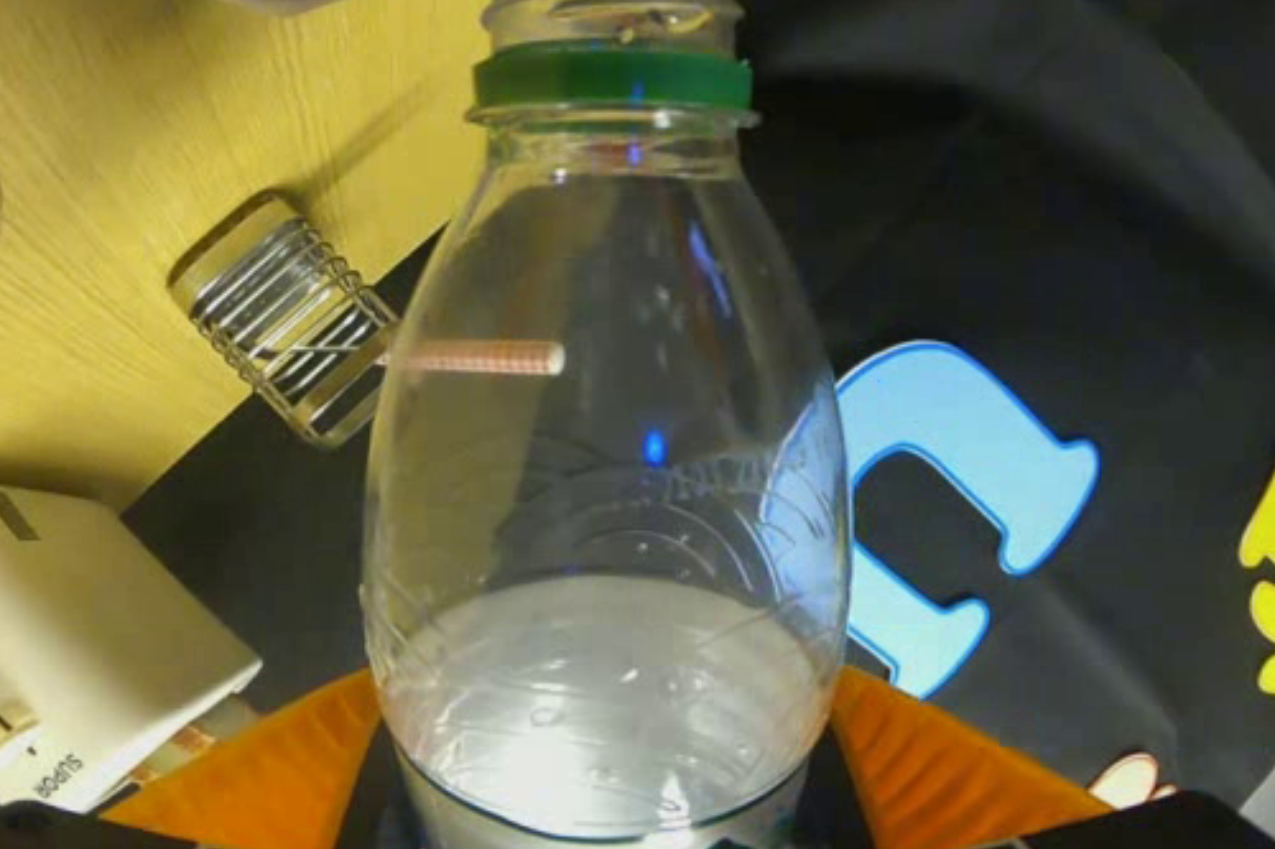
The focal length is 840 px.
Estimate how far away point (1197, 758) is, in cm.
72.6
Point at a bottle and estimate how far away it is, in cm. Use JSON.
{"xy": [608, 490], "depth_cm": 8.4}
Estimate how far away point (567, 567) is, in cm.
8.5
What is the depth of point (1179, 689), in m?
0.734
